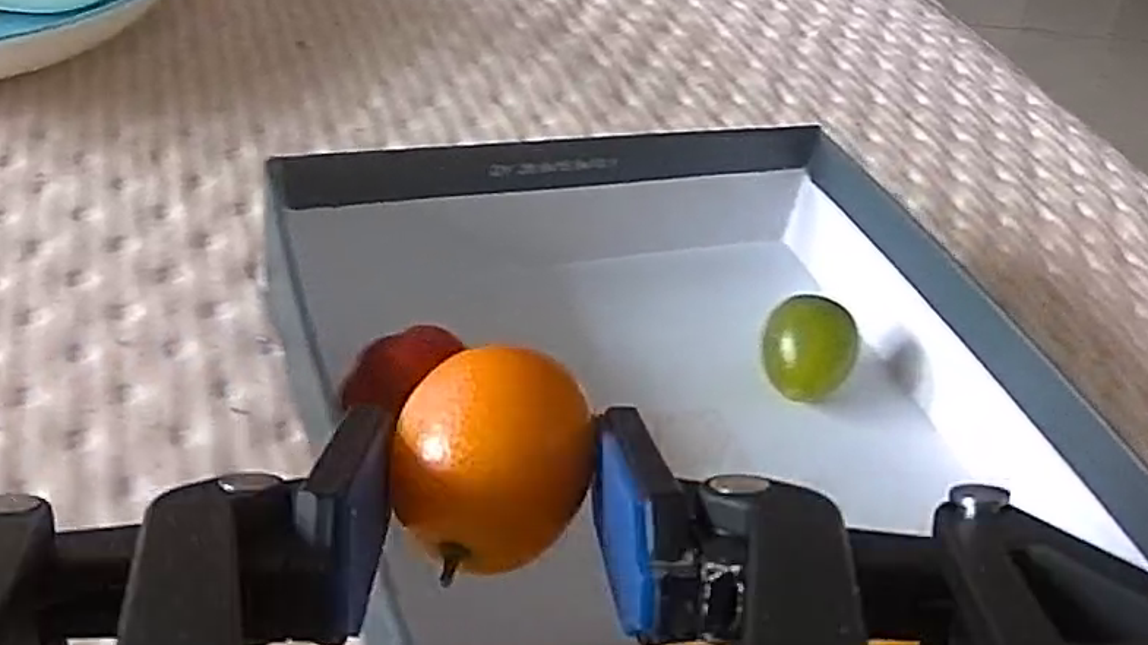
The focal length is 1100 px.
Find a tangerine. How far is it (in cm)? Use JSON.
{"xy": [493, 446], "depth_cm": 13.0}
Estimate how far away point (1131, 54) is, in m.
2.035
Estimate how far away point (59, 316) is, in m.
0.271
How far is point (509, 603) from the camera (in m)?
0.215
